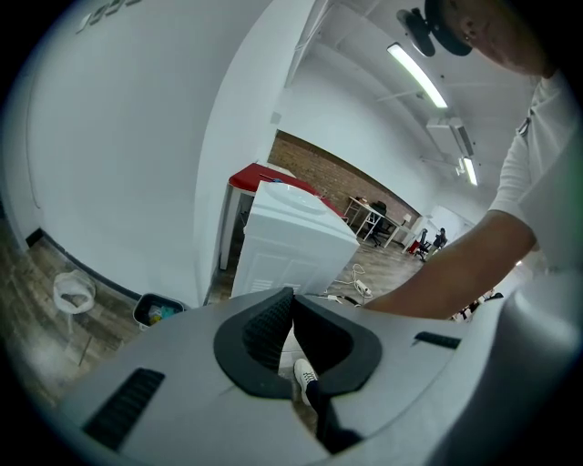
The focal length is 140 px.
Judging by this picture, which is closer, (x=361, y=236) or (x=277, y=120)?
(x=277, y=120)

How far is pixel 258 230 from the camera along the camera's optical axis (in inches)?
10.27

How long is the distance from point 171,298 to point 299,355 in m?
0.85

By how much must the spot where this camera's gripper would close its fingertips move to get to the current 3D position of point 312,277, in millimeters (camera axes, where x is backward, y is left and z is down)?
(-251, -49, 77)

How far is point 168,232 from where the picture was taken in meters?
0.36

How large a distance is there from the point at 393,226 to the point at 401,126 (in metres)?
2.65

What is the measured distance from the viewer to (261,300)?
0.08 meters

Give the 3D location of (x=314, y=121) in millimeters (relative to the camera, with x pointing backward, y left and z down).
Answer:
(-2148, -422, -1997)

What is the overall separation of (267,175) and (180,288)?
40.73 inches

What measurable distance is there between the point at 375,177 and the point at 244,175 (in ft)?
10.27

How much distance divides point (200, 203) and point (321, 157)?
2.75 m

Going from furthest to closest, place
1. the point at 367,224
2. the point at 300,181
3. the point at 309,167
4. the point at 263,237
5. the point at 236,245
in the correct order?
the point at 367,224, the point at 309,167, the point at 300,181, the point at 236,245, the point at 263,237

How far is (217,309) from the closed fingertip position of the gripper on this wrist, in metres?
0.07

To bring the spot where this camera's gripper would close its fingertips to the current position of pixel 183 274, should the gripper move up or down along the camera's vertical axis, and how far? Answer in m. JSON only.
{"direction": "down", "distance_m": 0.131}

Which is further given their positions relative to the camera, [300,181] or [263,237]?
[300,181]

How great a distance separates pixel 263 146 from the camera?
85.08 inches

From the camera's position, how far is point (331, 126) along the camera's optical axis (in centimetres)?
221.3

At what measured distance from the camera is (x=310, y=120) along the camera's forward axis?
6.991 ft

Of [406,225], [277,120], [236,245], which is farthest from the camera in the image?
[406,225]

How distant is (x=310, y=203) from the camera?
34.6 centimetres

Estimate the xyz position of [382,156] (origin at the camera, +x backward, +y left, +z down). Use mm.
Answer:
(-2578, -2042, -1663)

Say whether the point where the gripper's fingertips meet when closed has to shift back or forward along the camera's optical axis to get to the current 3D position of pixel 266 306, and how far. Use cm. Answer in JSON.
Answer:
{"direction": "back", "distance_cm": 3.3}

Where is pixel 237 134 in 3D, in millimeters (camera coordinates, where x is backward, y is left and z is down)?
(-523, 245, -428)

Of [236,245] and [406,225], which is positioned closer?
[236,245]

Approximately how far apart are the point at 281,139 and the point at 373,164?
2050mm

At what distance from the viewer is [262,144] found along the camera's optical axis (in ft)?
6.88

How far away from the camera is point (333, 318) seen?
0.222 feet
